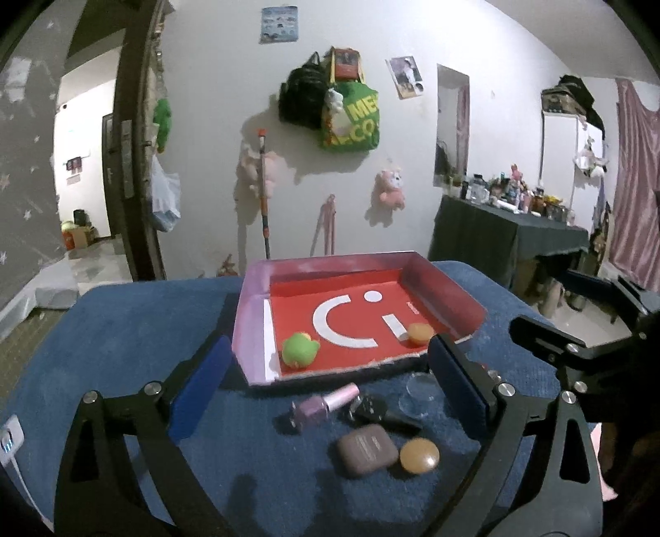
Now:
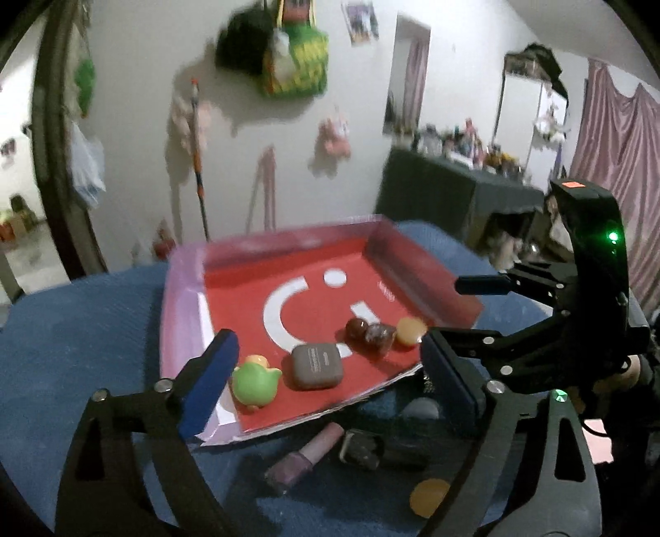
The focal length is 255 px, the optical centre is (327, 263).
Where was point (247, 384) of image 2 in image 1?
[294, 347]
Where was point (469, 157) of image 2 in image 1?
[515, 203]
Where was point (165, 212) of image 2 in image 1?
[232, 248]
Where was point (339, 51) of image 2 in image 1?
[388, 106]
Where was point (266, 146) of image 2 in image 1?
[326, 195]
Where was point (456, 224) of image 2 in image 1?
[500, 269]
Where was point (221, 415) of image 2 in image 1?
[267, 373]
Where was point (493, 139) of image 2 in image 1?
[539, 184]
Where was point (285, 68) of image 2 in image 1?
[341, 122]
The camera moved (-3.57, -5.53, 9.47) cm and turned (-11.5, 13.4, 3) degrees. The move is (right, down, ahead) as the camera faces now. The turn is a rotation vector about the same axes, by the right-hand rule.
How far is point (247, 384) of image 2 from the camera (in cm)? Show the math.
Match in image 1: (294, 347)
Lens distortion: too large to triangulate
Depth by eye ≈ 19.0 cm
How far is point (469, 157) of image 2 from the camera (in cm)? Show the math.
Match in image 1: (515, 203)
Lens distortion: too large to triangulate
Depth by eye ≈ 148.4 cm
